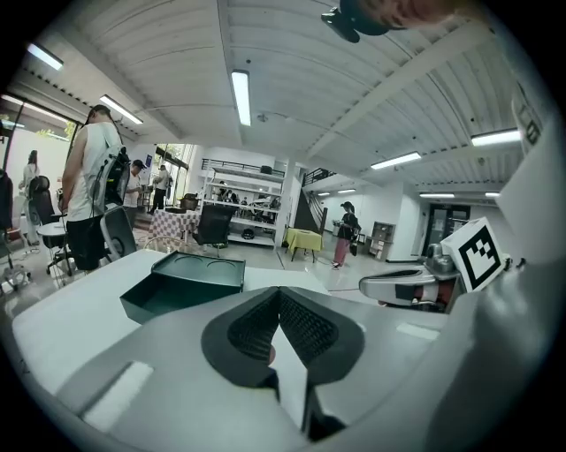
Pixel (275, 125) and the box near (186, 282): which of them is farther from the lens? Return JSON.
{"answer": "pixel (275, 125)"}
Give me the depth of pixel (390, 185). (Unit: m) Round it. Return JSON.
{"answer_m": 3.8}
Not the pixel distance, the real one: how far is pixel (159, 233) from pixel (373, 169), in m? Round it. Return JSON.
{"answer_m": 5.3}
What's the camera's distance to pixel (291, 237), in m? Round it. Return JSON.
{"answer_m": 2.9}
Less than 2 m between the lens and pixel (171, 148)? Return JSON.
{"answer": false}
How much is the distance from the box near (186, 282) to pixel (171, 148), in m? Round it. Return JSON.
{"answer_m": 6.0}
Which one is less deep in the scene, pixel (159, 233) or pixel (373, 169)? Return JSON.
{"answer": "pixel (159, 233)"}
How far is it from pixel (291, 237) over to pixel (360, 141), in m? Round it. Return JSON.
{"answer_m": 2.6}
